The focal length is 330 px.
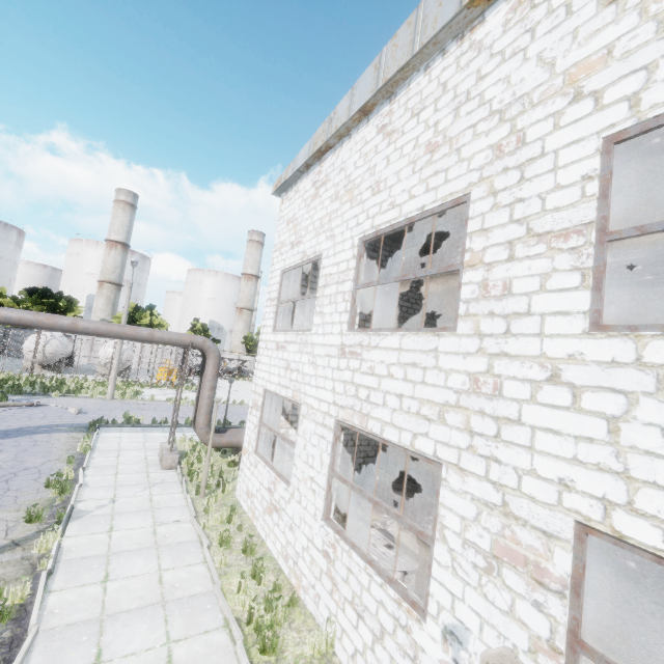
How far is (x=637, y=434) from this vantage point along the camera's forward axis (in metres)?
2.97

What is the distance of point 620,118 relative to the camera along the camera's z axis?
3.46 m

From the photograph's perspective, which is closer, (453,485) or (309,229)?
(453,485)

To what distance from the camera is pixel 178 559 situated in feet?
25.7

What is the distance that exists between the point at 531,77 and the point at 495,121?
1.96ft

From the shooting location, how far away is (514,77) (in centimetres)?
464

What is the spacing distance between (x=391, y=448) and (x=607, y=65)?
13.9 meters

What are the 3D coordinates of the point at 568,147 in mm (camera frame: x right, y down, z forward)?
(2753, -2148, 3873)

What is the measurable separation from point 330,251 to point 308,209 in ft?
7.99

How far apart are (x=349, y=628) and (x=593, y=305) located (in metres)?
6.32

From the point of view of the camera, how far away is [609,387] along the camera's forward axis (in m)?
3.19

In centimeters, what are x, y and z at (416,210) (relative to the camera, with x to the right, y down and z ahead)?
(151, -218, 593)

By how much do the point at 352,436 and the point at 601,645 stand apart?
8748 mm

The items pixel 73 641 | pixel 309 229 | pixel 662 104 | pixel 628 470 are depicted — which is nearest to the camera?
pixel 628 470

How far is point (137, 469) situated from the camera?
12633mm

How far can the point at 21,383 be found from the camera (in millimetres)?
24891

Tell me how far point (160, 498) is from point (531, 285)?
11.9 metres

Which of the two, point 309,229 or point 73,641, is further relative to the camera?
point 309,229

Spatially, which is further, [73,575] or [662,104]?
[73,575]

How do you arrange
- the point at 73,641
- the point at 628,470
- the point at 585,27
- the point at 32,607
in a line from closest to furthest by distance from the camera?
the point at 628,470 → the point at 585,27 → the point at 73,641 → the point at 32,607

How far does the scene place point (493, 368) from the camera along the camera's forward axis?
4.23m

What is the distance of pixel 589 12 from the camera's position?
3904mm

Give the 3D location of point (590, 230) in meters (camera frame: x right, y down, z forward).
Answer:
(2.76, -1.08, 3.54)
